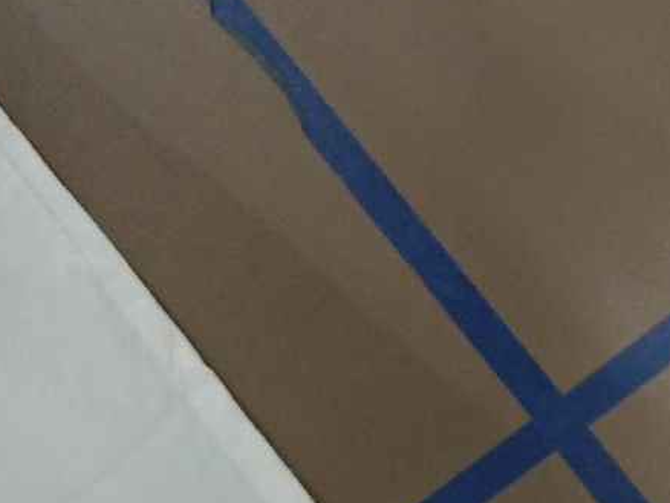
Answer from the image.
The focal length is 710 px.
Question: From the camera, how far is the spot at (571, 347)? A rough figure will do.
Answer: 7in

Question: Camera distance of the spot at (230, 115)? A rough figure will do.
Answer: 8in

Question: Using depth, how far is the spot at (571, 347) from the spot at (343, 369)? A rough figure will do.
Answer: 2in

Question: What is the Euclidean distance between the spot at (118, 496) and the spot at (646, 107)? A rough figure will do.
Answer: 7in

